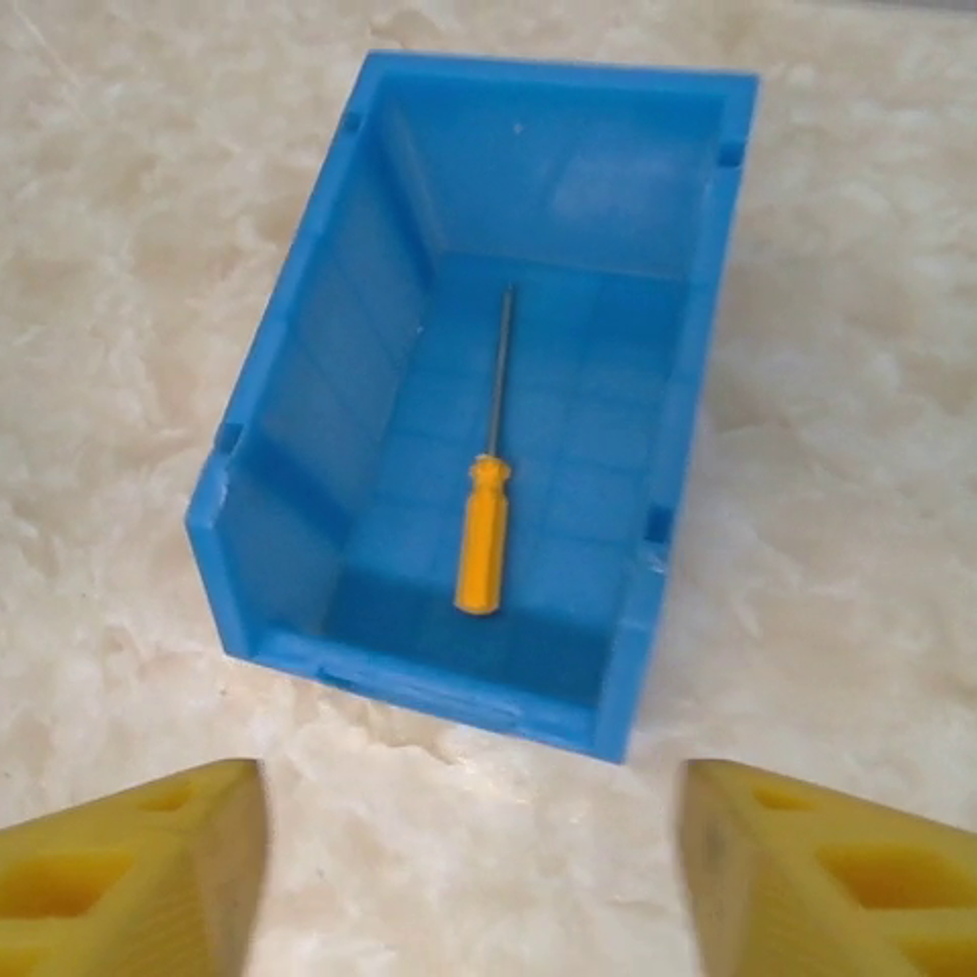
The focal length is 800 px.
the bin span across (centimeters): 15.2
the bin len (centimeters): 24.5
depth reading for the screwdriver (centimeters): 34.0
